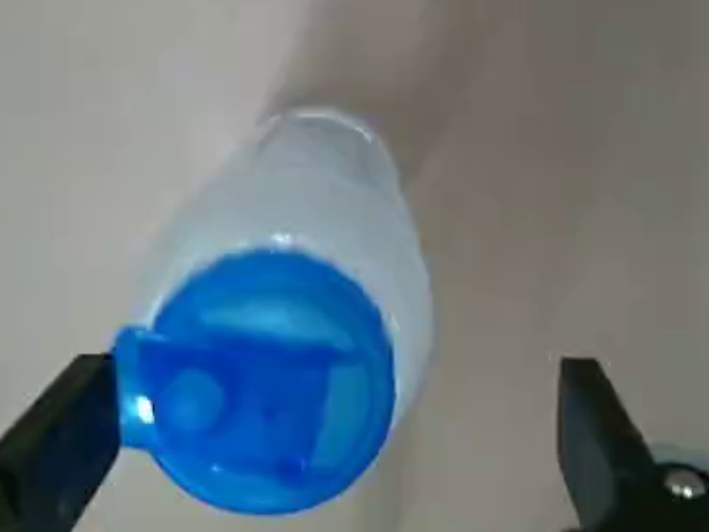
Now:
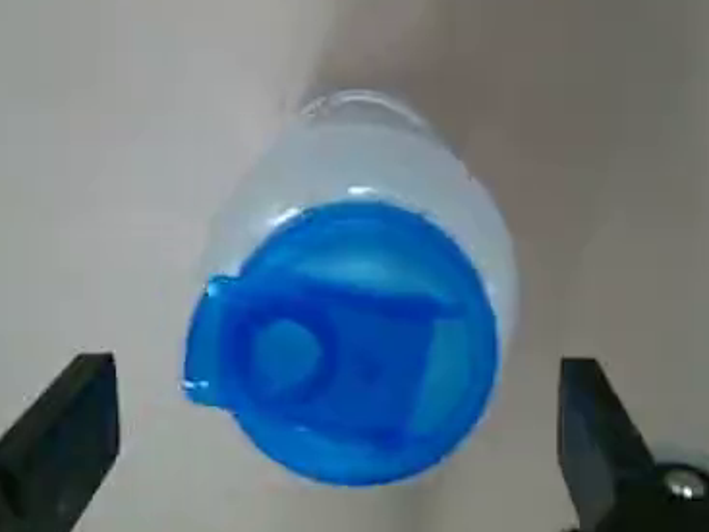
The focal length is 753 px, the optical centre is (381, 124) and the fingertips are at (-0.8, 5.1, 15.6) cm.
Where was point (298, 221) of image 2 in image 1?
[210, 269]
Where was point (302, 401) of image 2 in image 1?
[211, 440]
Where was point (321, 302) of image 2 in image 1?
[225, 352]
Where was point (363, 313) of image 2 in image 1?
[264, 361]
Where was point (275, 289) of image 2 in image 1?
[182, 340]
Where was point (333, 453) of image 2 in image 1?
[241, 486]
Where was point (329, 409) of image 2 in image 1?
[236, 447]
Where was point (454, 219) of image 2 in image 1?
[365, 262]
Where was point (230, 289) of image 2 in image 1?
[142, 339]
